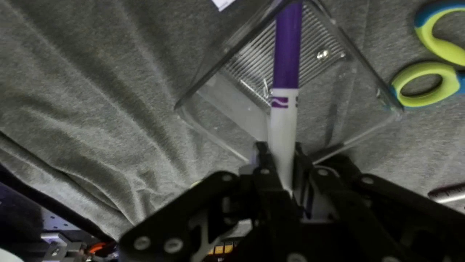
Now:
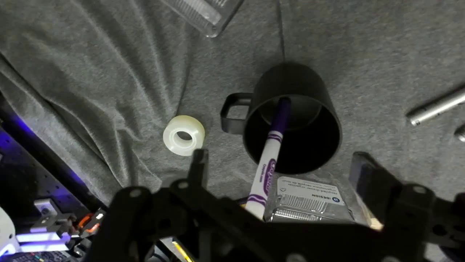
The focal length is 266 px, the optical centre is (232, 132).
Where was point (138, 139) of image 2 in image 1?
[157, 193]
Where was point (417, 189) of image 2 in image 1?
on the gripper
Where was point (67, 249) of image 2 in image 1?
out of view
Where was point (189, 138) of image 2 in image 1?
hidden
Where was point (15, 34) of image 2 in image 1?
[13, 107]
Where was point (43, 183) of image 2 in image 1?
[49, 221]
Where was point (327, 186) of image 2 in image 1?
hidden
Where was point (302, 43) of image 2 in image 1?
[348, 137]
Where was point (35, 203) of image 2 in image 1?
[42, 236]
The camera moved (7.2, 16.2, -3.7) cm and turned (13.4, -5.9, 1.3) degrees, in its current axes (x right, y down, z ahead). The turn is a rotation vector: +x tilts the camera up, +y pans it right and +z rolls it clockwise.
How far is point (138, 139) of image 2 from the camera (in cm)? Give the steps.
Match in image 1: (157, 193)
Lens distortion: small
Corrected for the turn = (157, 193) rotated by (-13.4, 5.9, -1.3) degrees = (183, 263)
Parallax in y = 263 - 139 = 124 px
Pixels from centre = 263 - 132 = 131 px
Depth = (focal length * move down - pixels from centre * move ahead) / parallax = (266 * 16.2 - 131 * (-3.7)) / 124 = (4309.2 - (-484.7)) / 124 = 4793.9 / 124 = 38.7 cm
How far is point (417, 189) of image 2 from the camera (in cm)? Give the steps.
Match in image 1: it moves with the camera, so can't triangulate
Estimated depth ≈ 11.6 cm
